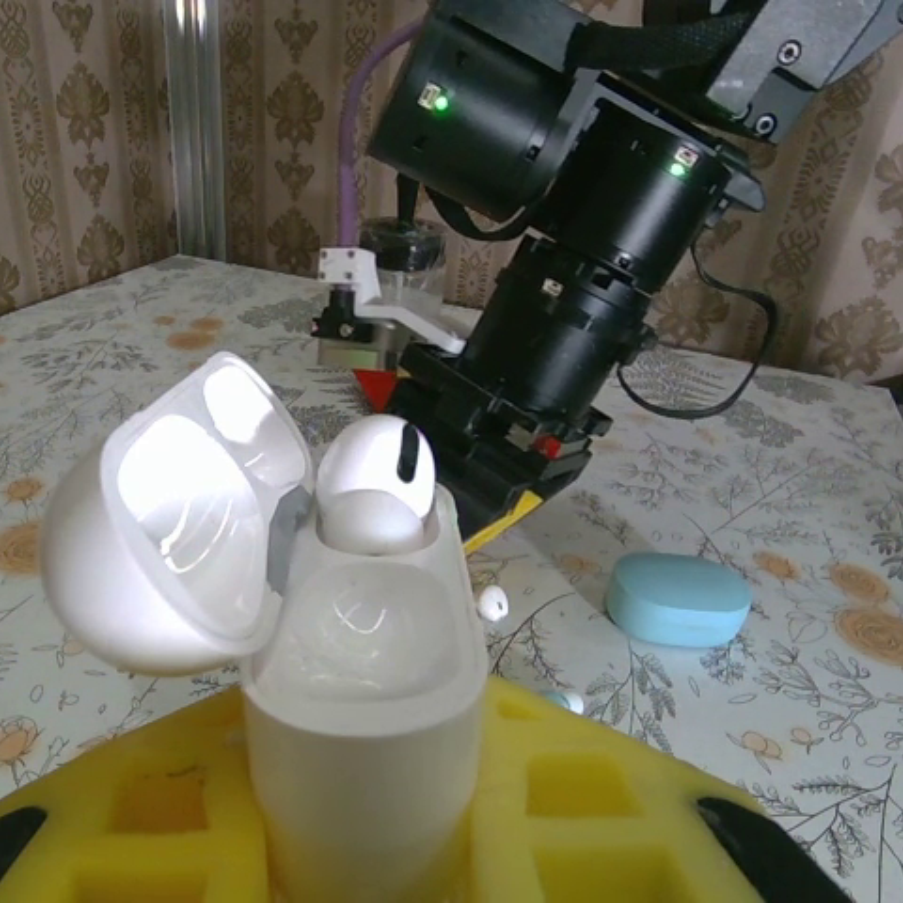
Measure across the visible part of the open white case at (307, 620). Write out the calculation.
True size ≈ 4.6 cm
Opposite edges: (137, 417), (464, 807)
Size in the image = √((464 − 137)² + (807 − 417)²) = 509 px
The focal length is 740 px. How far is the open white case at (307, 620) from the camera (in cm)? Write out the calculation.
Distance = focal length × true size / size in the image = 740 × 4.6 / 509 = 6.7 cm
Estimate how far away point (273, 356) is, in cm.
58.4
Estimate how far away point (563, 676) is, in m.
0.301
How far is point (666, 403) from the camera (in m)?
0.544
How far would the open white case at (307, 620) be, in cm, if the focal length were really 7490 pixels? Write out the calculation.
Distance = focal length × true size / size in the image = 7490 × 4.6 / 509 = 67.7 cm
